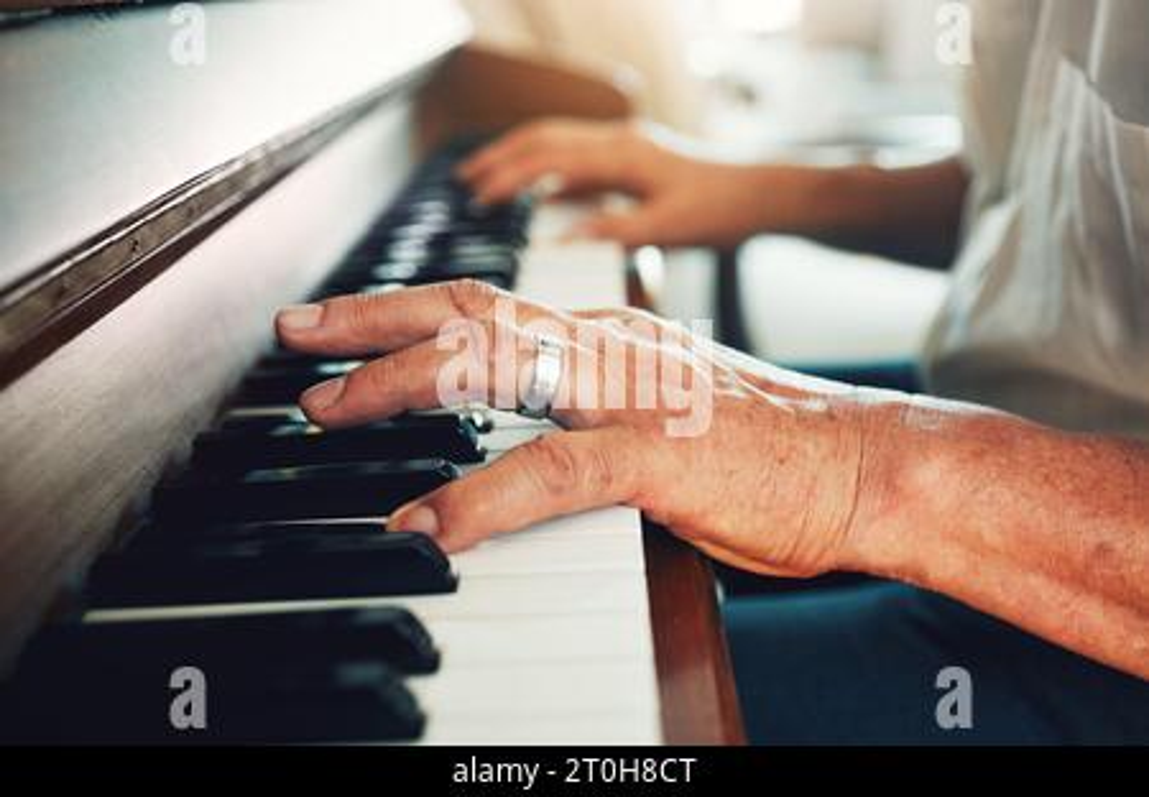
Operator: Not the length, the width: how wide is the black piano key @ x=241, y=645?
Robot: 10 mm
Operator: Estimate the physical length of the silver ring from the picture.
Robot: 21 mm
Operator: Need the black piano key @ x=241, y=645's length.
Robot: 88 mm
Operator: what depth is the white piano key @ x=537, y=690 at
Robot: 405 mm
